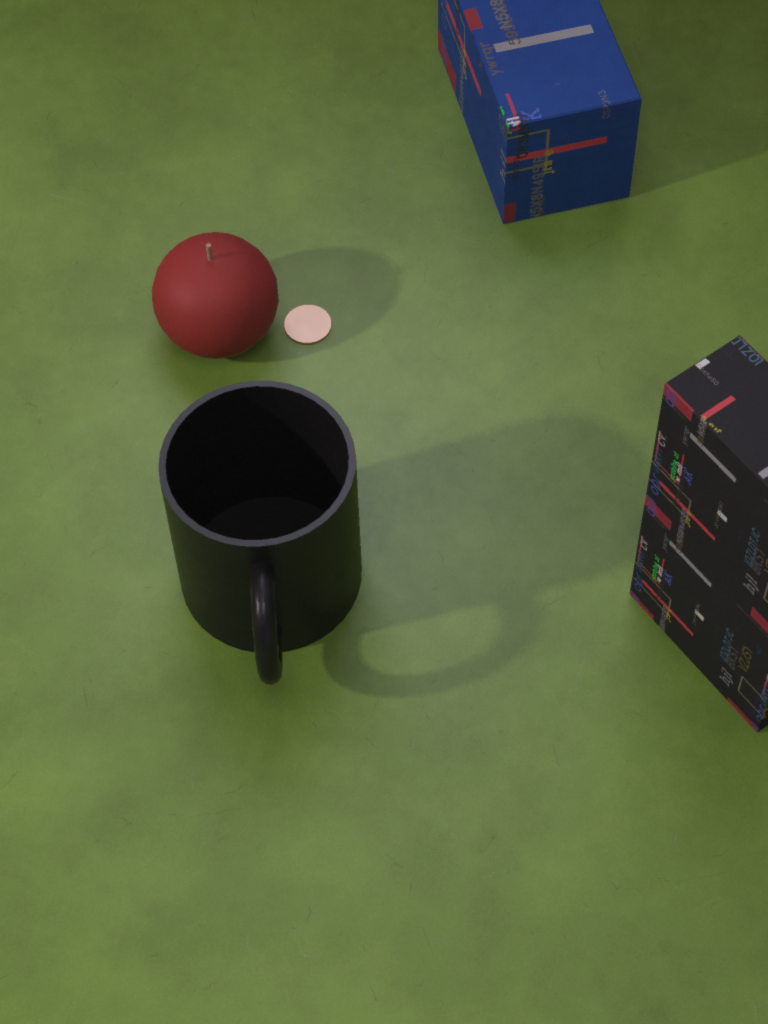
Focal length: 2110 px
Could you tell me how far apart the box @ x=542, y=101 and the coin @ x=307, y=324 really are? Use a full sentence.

A straight line from the box @ x=542, y=101 to the coin @ x=307, y=324 would be 6.1 inches long.

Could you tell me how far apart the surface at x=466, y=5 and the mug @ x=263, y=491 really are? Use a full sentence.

A straight line from the surface at x=466, y=5 to the mug @ x=263, y=491 would be 10.6 inches long.

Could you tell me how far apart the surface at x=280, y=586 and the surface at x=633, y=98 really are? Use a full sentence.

A straight line from the surface at x=280, y=586 to the surface at x=633, y=98 would be 12.1 inches long.

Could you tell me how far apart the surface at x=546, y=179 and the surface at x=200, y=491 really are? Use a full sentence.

A straight line from the surface at x=546, y=179 to the surface at x=200, y=491 would be 9.7 inches long.

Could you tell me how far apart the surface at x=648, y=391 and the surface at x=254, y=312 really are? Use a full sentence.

A straight line from the surface at x=648, y=391 to the surface at x=254, y=312 would be 7.6 inches long.

